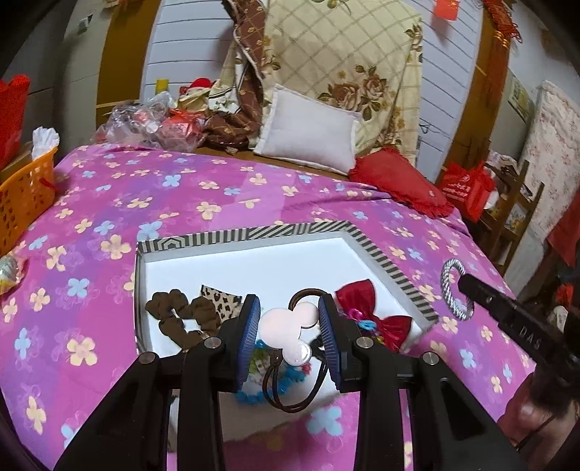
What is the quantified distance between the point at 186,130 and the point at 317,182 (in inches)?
20.39

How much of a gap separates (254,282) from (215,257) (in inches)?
2.51

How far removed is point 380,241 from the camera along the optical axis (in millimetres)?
428

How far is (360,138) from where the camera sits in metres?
0.923

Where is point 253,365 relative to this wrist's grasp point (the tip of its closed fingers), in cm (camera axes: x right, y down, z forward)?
(-3.3, 7.4, 4.5)

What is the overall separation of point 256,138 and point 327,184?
0.405 m

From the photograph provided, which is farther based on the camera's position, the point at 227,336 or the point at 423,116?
the point at 423,116

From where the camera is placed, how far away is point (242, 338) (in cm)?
8.0

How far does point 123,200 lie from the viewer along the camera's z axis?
0.334m

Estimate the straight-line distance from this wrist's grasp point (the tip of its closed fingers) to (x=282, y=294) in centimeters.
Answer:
13.7

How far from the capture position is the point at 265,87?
2.524 ft

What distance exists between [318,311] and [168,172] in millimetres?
498

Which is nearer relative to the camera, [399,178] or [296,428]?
[296,428]

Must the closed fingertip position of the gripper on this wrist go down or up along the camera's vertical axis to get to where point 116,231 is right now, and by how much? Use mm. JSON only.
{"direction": "up", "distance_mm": 53}

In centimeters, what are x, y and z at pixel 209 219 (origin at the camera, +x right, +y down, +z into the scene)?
(-12.5, -3.7, 32.7)

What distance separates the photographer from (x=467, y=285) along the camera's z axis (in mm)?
150

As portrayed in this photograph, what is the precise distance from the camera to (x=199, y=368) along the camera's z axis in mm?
60

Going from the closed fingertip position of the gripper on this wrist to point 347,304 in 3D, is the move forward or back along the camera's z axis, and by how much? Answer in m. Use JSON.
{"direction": "forward", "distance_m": 0.111}

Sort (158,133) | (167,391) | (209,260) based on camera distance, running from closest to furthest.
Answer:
1. (167,391)
2. (209,260)
3. (158,133)

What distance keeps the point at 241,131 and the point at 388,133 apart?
0.660 meters

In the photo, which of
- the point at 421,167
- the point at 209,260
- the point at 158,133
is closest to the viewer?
the point at 209,260

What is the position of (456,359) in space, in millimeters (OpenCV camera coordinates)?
(244, 169, 225)

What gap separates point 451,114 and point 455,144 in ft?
0.627

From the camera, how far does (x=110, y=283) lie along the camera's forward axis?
20.4 cm

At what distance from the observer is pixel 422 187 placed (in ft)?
2.207

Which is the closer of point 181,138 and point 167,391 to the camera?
point 167,391

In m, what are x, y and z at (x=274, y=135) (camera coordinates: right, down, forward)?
(-0.062, -0.417, 0.788)
